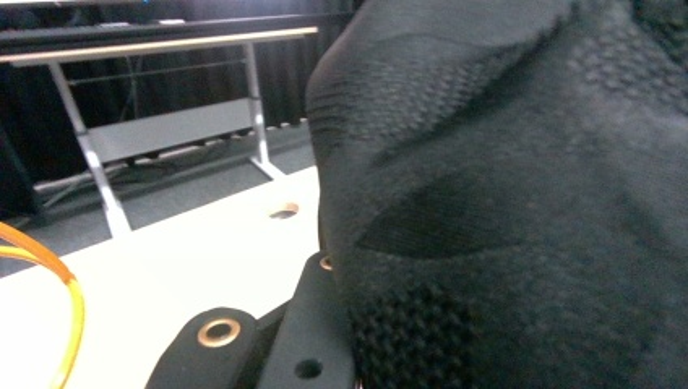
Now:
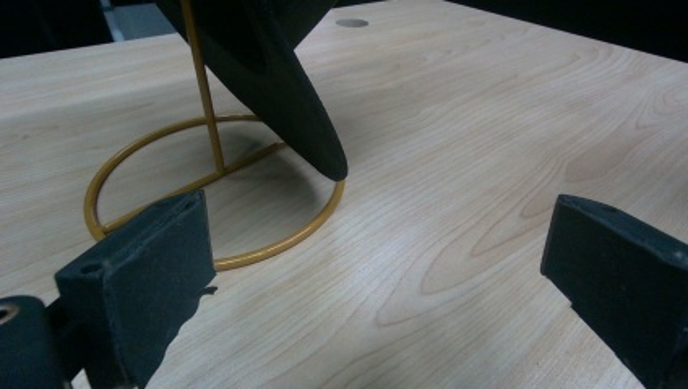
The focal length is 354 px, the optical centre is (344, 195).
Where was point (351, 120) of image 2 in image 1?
out of view
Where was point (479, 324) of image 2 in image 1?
out of view
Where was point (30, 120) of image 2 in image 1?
out of view
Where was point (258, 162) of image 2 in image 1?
out of view
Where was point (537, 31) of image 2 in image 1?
hidden
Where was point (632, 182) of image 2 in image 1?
out of view
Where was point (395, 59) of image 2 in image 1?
hidden
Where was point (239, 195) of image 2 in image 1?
out of view
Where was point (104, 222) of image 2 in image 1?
out of view
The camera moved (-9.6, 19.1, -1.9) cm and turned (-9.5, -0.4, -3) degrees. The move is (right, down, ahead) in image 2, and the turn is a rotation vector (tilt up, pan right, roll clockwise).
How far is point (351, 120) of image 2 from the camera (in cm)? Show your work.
Match in image 1: out of view, so can't triangulate
Estimated depth ≈ 29.8 cm
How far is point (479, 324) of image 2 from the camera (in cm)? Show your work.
Match in image 1: out of view, so can't triangulate
Estimated depth ≈ 15.7 cm
